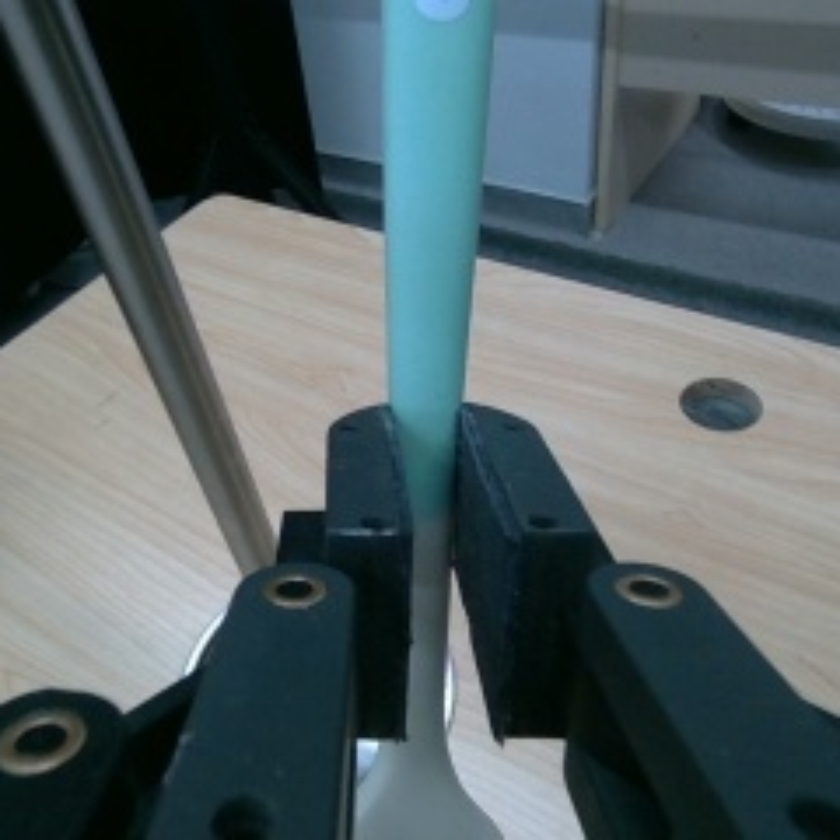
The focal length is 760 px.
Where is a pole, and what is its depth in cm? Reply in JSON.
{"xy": [127, 264], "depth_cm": 20.5}
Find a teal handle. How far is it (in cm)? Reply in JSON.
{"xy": [432, 264], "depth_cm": 8.5}
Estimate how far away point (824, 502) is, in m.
0.43
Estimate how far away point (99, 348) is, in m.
0.65
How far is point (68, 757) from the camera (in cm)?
5.3
